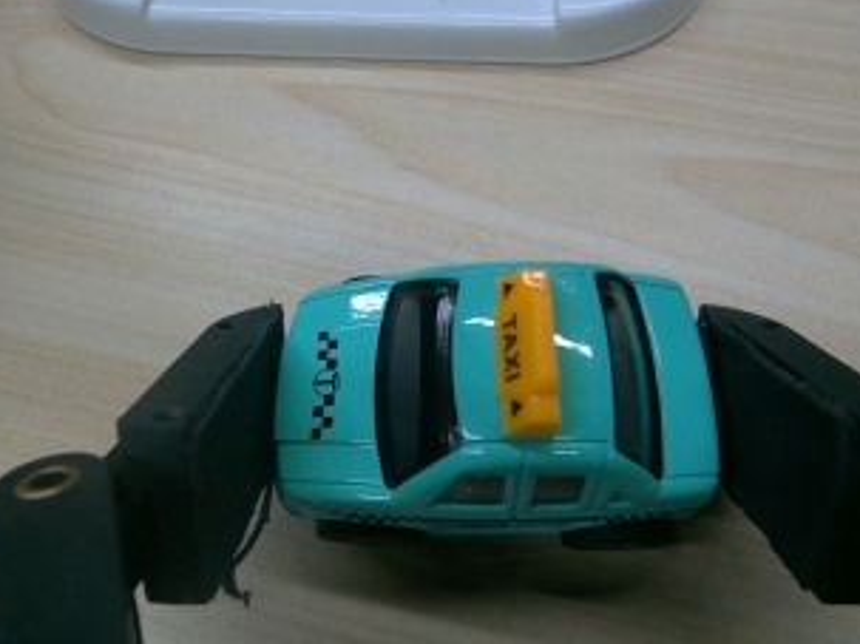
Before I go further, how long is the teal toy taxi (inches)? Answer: Around 2.3 inches, longest side.
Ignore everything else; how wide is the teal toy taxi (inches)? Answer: roughly 1.5 inches
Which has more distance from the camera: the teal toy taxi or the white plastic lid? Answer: The white plastic lid lies farther out.
